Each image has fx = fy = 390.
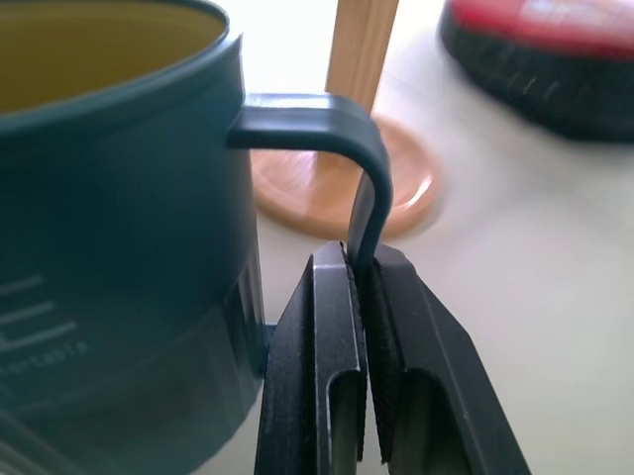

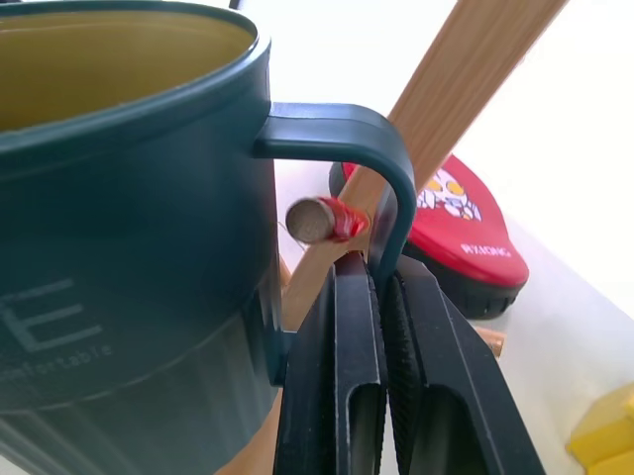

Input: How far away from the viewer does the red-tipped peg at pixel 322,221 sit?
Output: approximately 4.0 in
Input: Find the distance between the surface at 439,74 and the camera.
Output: approximately 4.6 in
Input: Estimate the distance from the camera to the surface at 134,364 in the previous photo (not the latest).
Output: approximately 2.7 in
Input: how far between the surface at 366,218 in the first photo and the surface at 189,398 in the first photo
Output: approximately 2.1 in
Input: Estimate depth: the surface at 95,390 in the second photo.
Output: approximately 2.8 in
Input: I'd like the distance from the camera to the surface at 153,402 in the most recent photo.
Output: approximately 3.2 in
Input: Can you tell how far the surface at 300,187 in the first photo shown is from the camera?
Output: approximately 8.6 in
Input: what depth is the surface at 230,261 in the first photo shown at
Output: approximately 2.9 in
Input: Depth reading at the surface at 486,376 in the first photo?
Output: approximately 2.3 in
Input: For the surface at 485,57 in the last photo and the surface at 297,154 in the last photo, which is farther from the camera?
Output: the surface at 485,57 in the last photo
